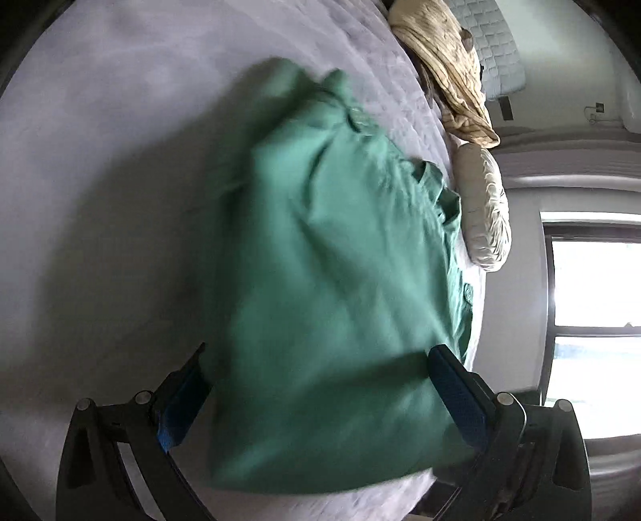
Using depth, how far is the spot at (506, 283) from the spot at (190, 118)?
1494 millimeters
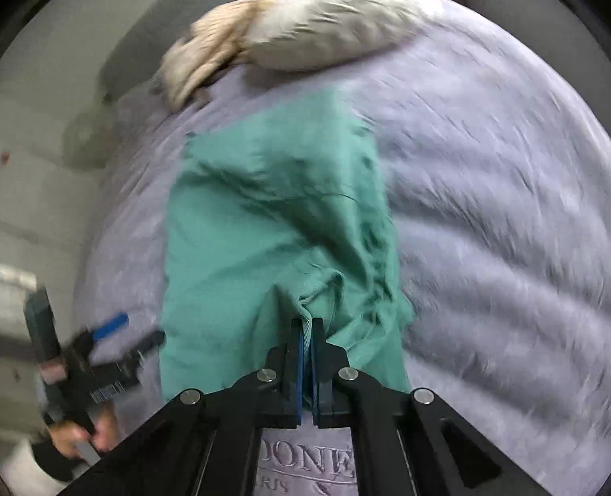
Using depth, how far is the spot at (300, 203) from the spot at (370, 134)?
106 millimeters
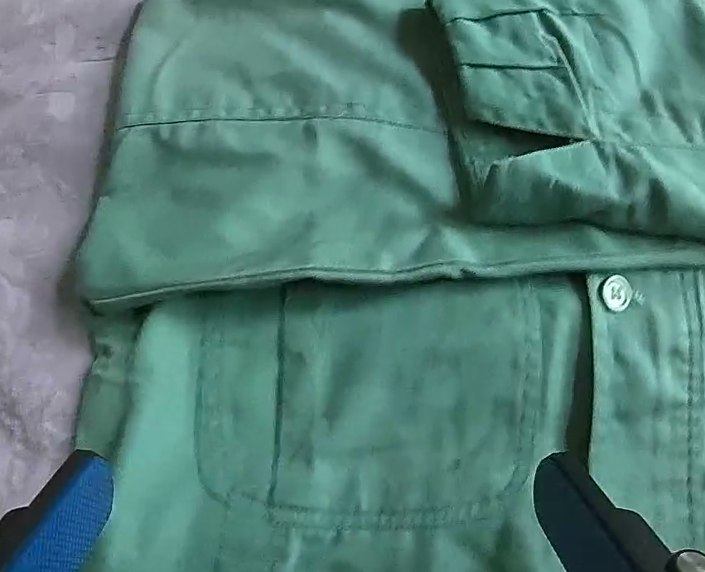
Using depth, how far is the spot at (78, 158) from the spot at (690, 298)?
296 millimeters
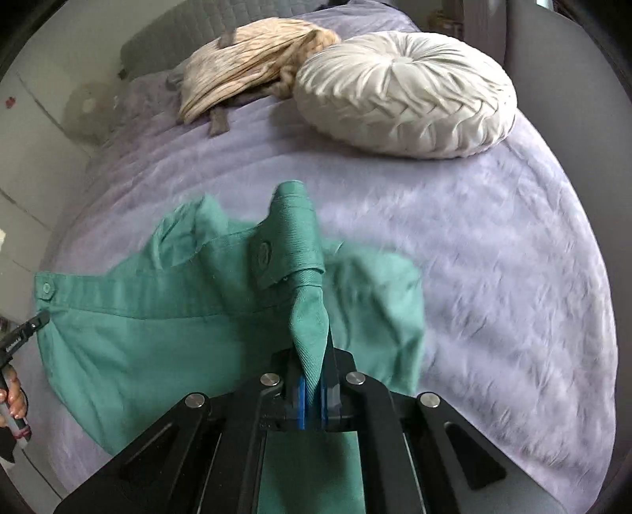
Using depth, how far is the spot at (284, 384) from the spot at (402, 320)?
106 millimeters
